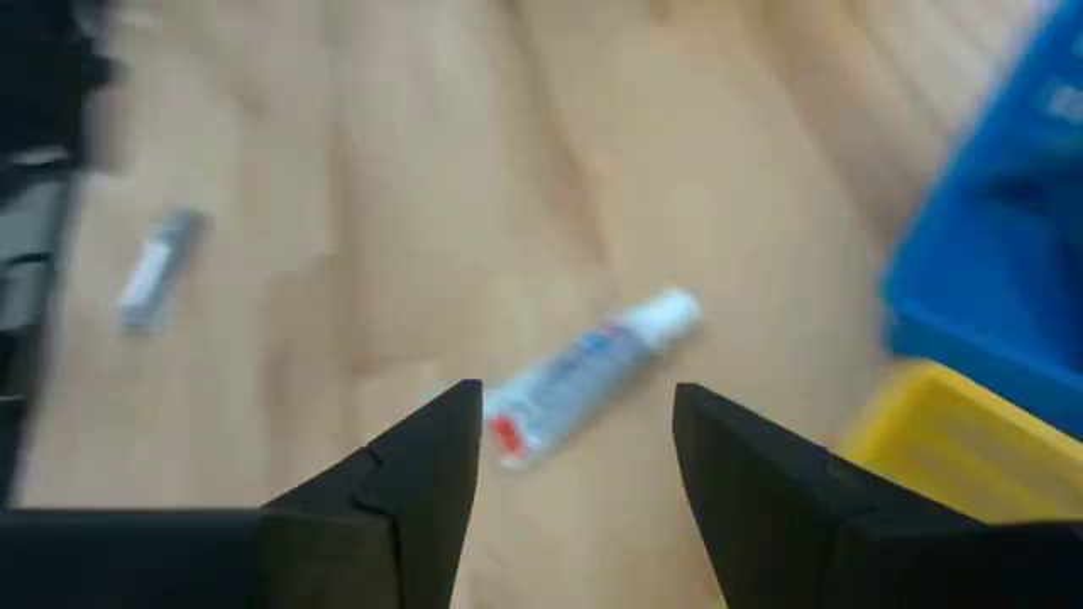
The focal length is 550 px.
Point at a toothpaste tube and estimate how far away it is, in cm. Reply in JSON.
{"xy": [547, 400], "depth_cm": 22.5}
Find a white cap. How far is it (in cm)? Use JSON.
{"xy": [667, 315], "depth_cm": 22.4}
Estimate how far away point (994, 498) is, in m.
0.170
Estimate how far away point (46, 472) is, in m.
0.288
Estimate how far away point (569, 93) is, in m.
0.308
